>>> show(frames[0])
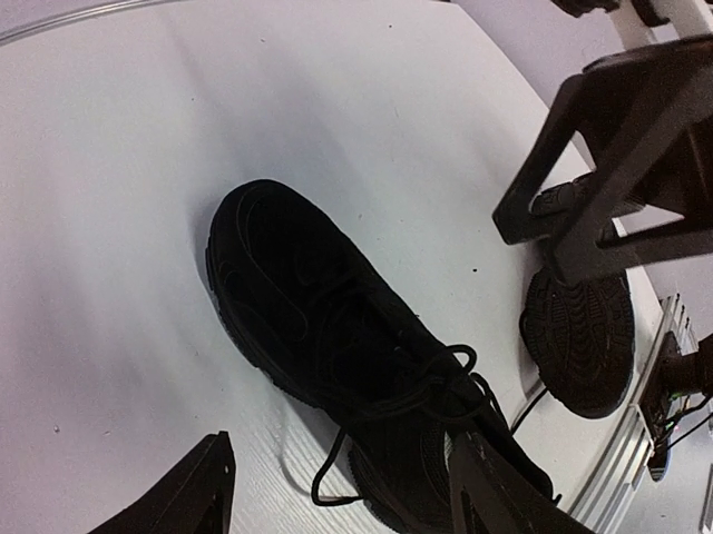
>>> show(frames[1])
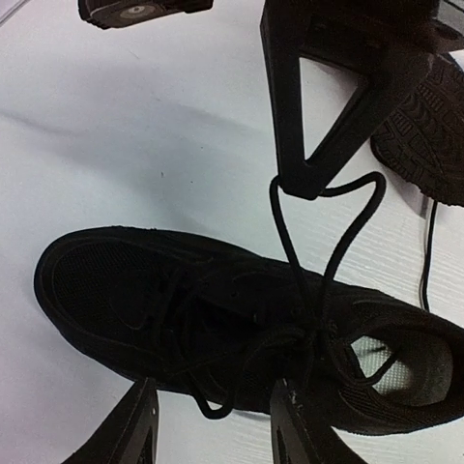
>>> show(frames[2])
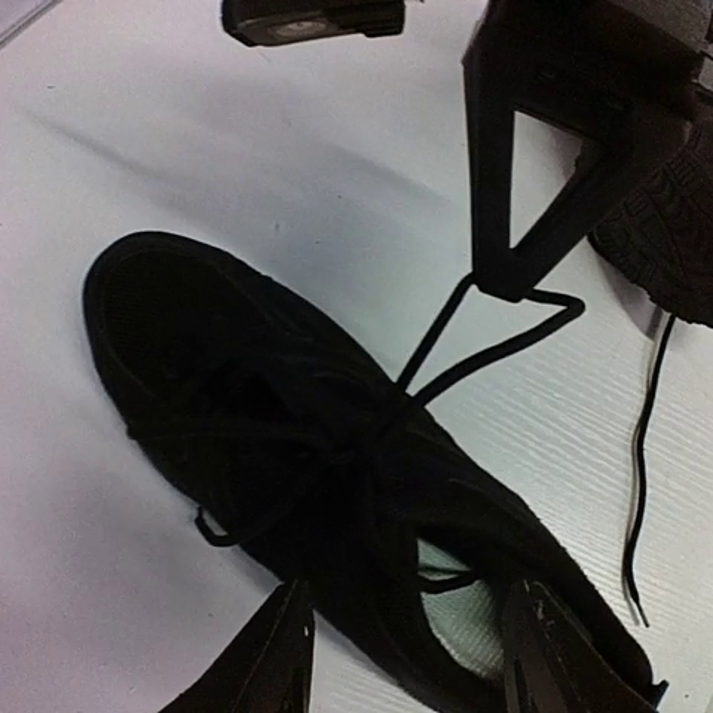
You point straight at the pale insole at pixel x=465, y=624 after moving 2.4 cm right and 12.6 cm down.
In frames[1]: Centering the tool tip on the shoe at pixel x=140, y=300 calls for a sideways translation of 3.8 cm left.
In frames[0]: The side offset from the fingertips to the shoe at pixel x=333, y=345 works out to 0.7 cm left.
